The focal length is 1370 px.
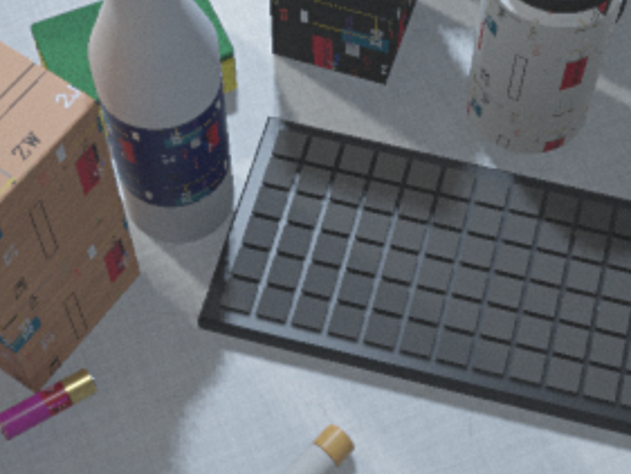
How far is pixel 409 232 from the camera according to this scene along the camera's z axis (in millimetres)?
728

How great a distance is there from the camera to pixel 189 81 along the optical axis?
2.044ft

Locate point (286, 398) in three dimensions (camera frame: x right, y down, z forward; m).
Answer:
(-0.015, 0.082, 0.703)

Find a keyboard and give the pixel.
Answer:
[569, 304]

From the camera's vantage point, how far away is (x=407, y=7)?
790 mm

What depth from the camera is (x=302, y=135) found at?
0.757 m

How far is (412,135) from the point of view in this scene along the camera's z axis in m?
0.777

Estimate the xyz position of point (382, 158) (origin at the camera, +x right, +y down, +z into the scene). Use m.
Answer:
(0.037, -0.043, 0.750)

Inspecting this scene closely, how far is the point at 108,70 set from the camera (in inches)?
24.39

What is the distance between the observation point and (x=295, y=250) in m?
0.724

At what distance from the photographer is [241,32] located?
0.811 metres
